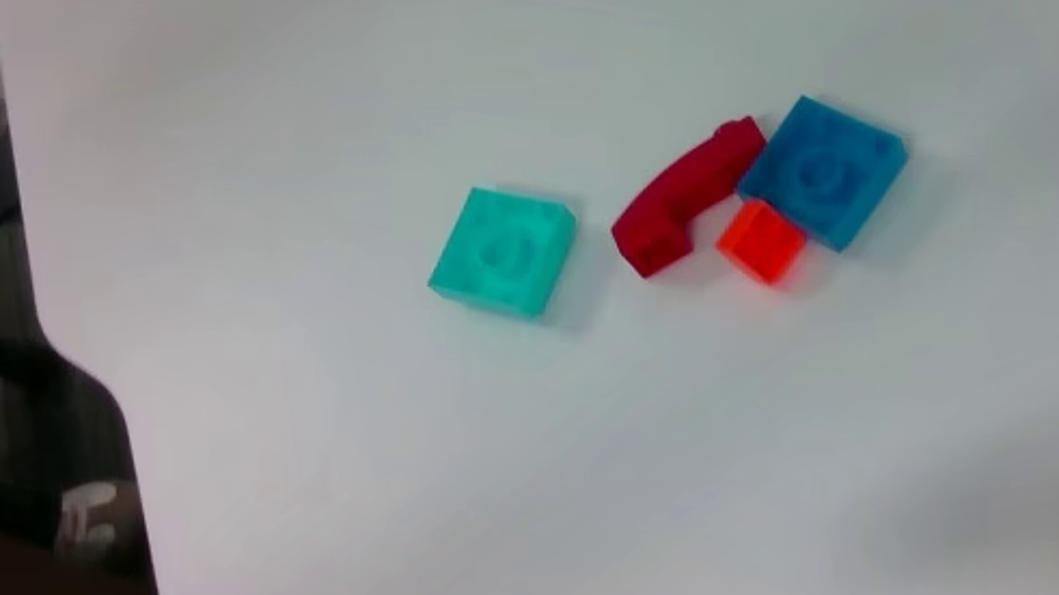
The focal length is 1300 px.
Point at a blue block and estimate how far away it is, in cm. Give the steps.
Position in the image: (824, 171)
Opposite edges: (773, 137), (876, 201)
Apparent span = √((876 − 773)² + (201 − 137)²) = 121 px
Physical span ≈ 3.3 cm
Distance from the camera = focal length × physical span ÷ apparent span = 1300 × 3.3 ÷ 121 = 35.5 cm
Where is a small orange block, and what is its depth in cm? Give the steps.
Position in the image: (762, 244)
Opposite edges: (734, 221), (790, 262)
Apparent span = √((790 − 734)² + (262 − 221)²) = 69 px
Physical span ≈ 1.8 cm
Distance from the camera = focal length × physical span ÷ apparent span = 1300 × 1.8 ÷ 69 = 33.9 cm
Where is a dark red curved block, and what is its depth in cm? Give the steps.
Position in the image: (652, 236)
Opposite edges: (629, 259), (758, 129)
Apparent span = √((758 − 629)² + (259 − 129)²) = 183 px
Physical span ≈ 4.8 cm
Distance from the camera = focal length × physical span ÷ apparent span = 1300 × 4.8 ÷ 183 = 34.1 cm
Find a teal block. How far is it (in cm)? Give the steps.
Position in the image: (507, 246)
Opposite edges: (484, 306), (525, 197)
Apparent span = √((525 − 484)² + (306 − 197)²) = 116 px
Physical span ≈ 3.3 cm
Distance from the camera = focal length × physical span ÷ apparent span = 1300 × 3.3 ÷ 116 = 37.0 cm
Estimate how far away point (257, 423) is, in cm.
38.0
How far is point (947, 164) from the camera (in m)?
0.332
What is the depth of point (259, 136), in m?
0.437
